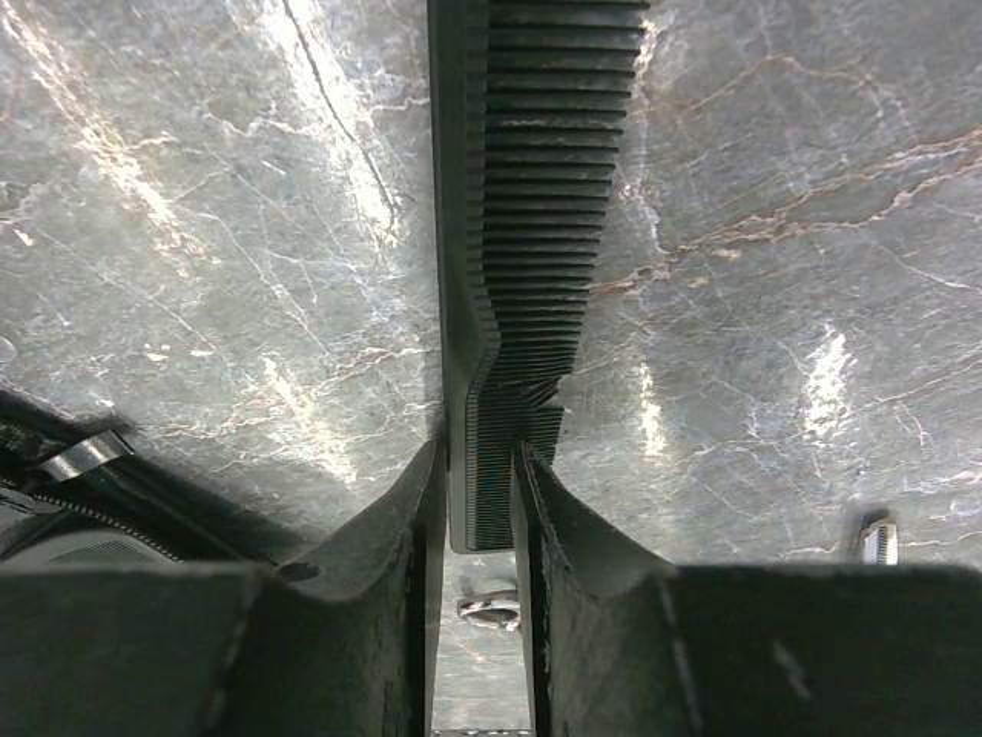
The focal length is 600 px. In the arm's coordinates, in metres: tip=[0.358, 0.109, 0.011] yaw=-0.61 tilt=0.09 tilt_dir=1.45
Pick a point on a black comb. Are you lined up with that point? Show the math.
Black comb: pixel (533, 77)
Going straight down, the gripper lands at: (480, 451)
Offset right in the image ~ 0.008 m
Offset up in the image ~ 0.090 m
Image right, in the arm's axes = (cos(yaw), sin(yaw)) = (cos(-0.61), sin(-0.61)) = (0.820, -0.573)
Image up, in the arm's axes = (-sin(yaw), cos(yaw)) = (0.573, 0.820)
Move = offset right * image right + offset up * image up = 0.008 * (0.820, -0.573) + 0.090 * (0.573, 0.820) = (0.058, 0.069) m
New position = tip + move = (0.358, 0.109) + (0.058, 0.069) = (0.416, 0.178) m
Distance to move = sqrt(0.058**2 + 0.069**2) = 0.090 m
Lined up (within 0.02 m)? 0.090 >= 0.02, so no
